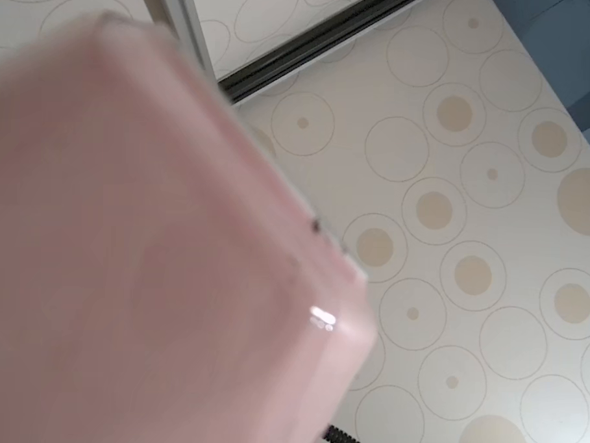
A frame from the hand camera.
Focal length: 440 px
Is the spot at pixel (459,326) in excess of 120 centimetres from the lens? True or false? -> False.
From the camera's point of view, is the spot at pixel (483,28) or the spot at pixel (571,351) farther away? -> The spot at pixel (483,28).
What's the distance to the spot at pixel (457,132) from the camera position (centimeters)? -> About 73.3 centimetres.
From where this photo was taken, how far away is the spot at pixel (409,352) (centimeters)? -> About 65.7 centimetres.
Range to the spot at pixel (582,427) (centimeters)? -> About 64.1 centimetres.
